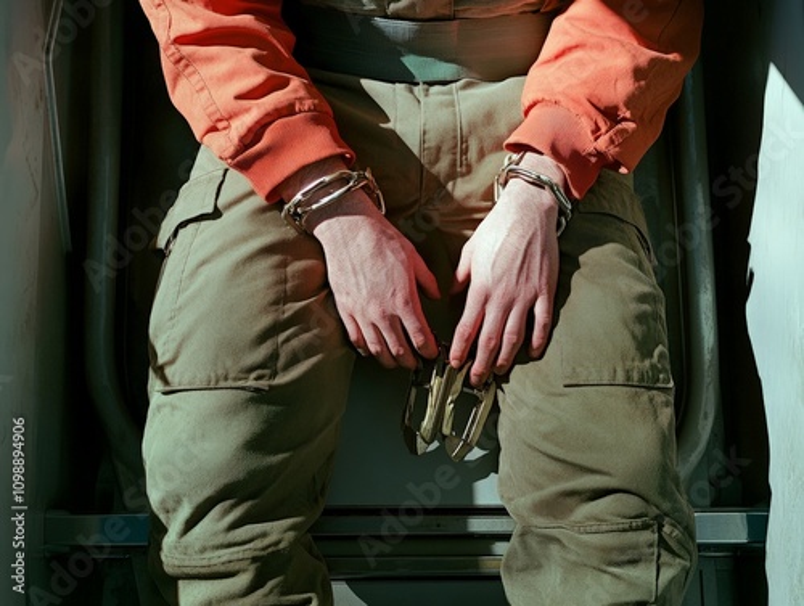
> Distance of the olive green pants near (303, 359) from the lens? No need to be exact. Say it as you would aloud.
five feet
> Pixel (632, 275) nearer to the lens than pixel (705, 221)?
yes
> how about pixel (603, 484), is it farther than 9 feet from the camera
no
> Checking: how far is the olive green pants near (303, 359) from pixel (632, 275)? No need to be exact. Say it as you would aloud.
one foot
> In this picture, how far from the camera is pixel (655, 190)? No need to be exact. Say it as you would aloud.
seven feet
